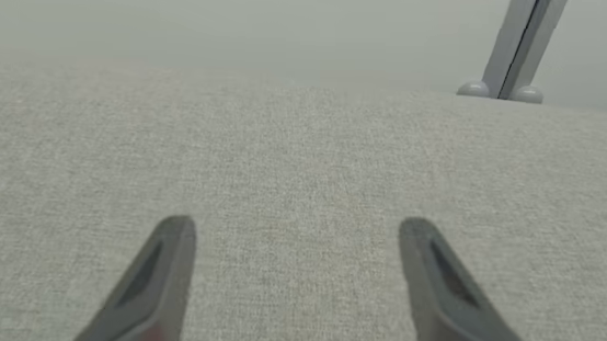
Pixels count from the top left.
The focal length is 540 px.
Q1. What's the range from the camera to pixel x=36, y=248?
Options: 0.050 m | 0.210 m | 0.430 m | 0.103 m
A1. 0.210 m

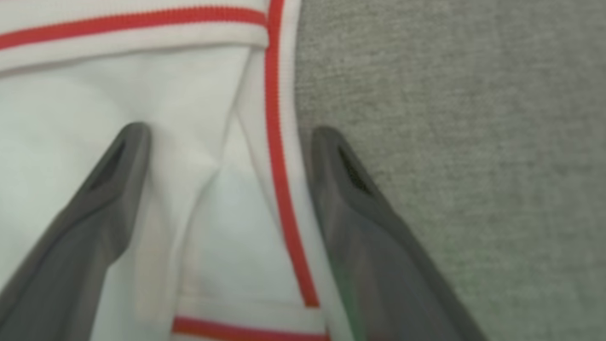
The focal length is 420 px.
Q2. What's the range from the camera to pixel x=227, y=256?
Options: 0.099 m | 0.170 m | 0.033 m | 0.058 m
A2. 0.099 m

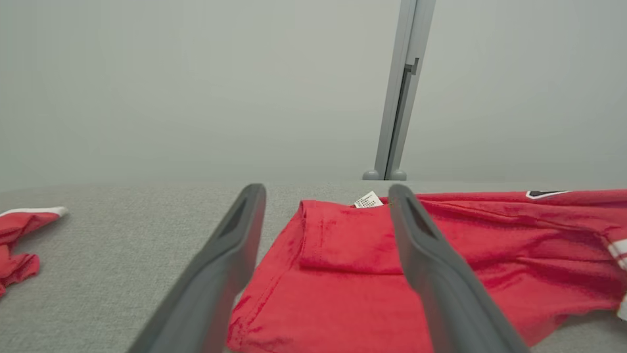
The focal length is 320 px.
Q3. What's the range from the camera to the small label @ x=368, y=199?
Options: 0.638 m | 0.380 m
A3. 0.380 m

